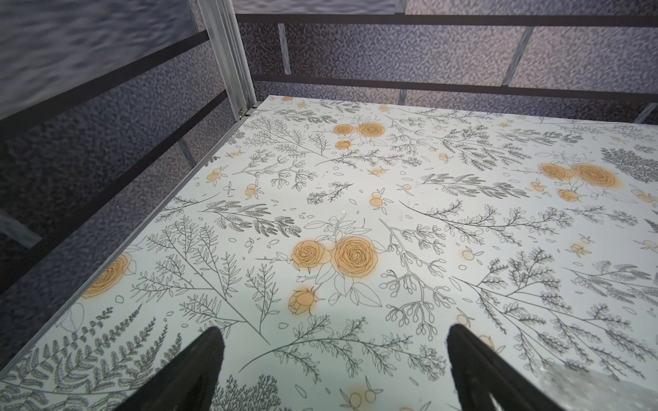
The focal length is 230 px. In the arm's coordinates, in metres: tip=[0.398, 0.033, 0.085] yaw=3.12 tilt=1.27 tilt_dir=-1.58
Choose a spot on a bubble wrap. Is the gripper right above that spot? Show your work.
Bubble wrap: at (587, 388)
Spot straight below the gripper: (336, 377)
Error right in the image: about 0.149 m
Error up in the image: about -0.007 m
Image right, in the arm's axes = (cos(yaw), sin(yaw)) = (cos(3.12), sin(3.12)) = (-1.000, 0.022)
Image up, in the arm's axes = (-sin(yaw), cos(yaw)) = (-0.022, -1.000)
Move = error right * image right + error up * image up = 0.149 * (-1.000, 0.022) + (-0.007) * (-0.022, -1.000) = (-0.149, 0.010) m
New position = tip + move = (0.398, 0.033) + (-0.149, 0.010) = (0.249, 0.043) m
Distance to move = sqrt((-0.149)^2 + 0.010^2) = 0.149 m
Lined up (within 0.02 m)? 0.149 >= 0.02, so no
